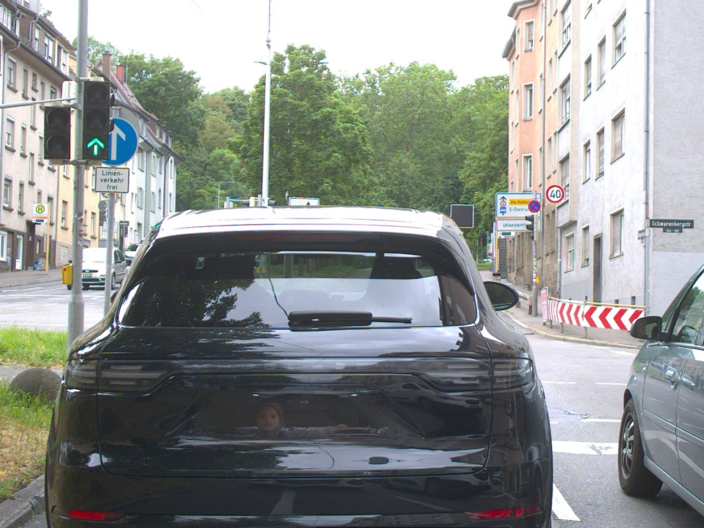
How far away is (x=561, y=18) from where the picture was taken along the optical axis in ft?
197

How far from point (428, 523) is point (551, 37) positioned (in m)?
60.2

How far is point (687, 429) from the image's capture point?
772 centimetres

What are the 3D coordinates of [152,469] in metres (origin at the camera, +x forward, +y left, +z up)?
(5.36, 0.71, -0.72)

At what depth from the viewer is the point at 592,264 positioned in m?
49.5

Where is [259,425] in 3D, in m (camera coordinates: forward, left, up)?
(5.21, 0.32, -0.55)

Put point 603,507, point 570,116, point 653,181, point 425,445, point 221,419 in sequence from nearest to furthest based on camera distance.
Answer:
point 425,445
point 221,419
point 603,507
point 653,181
point 570,116

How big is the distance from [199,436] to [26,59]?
2851 inches

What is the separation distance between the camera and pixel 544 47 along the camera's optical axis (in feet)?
213

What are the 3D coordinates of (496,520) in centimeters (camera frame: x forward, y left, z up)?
(525, -50, -89)

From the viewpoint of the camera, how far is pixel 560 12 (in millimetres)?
60259

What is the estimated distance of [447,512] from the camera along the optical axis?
5.13 m

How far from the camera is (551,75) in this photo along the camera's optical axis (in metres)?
63.0

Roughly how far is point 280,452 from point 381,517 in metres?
0.41

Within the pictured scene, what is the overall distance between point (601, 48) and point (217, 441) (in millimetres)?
44667

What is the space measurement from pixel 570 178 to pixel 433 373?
49.1 m

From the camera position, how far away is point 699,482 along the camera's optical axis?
7.54 metres

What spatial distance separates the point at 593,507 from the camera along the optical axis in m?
8.90

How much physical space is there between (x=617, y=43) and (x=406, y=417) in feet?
137

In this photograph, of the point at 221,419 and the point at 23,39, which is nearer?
the point at 221,419

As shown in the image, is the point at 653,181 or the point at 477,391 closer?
the point at 477,391

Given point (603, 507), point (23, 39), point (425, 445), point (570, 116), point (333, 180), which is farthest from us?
point (23, 39)

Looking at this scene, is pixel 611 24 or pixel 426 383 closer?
pixel 426 383
